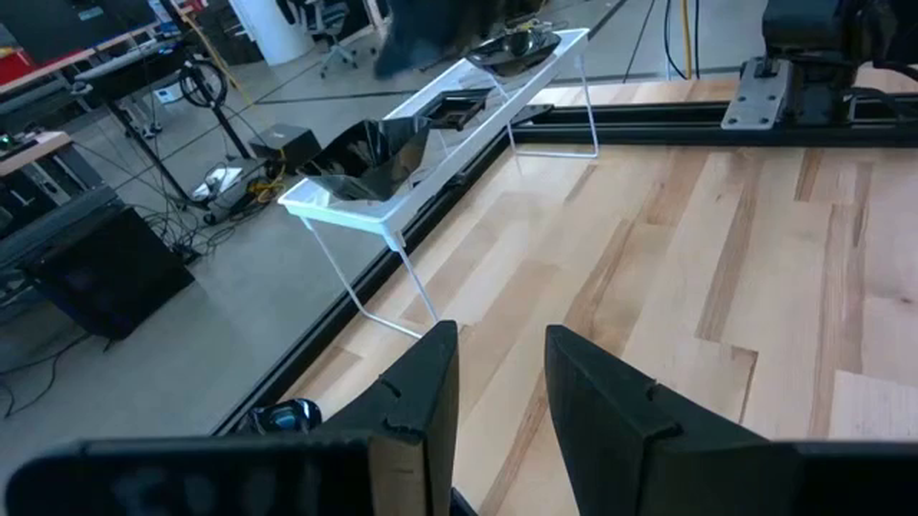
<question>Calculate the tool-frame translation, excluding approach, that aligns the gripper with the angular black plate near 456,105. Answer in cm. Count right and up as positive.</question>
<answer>[-1.8, 4.5]</answer>
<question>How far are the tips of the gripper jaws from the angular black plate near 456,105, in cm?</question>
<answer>37.7</answer>
